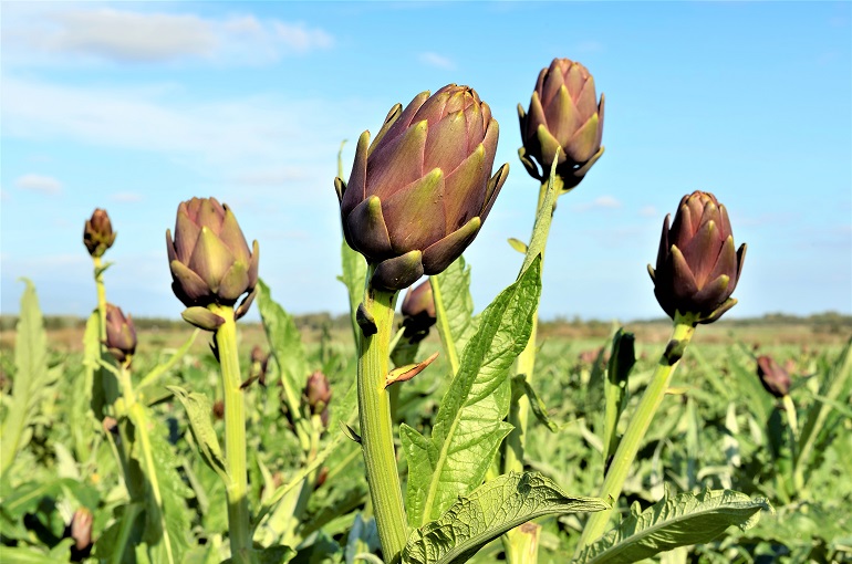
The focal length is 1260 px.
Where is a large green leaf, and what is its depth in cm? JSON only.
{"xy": [471, 407], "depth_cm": 72.6}
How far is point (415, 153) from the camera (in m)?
0.651
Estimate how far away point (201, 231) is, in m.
0.914
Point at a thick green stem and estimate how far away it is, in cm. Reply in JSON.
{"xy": [639, 427], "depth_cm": 83.7}
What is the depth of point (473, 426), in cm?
72.8
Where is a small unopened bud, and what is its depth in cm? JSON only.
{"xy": [418, 312], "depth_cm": 108.9}
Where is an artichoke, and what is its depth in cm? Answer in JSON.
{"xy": [422, 186], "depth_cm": 64.7}
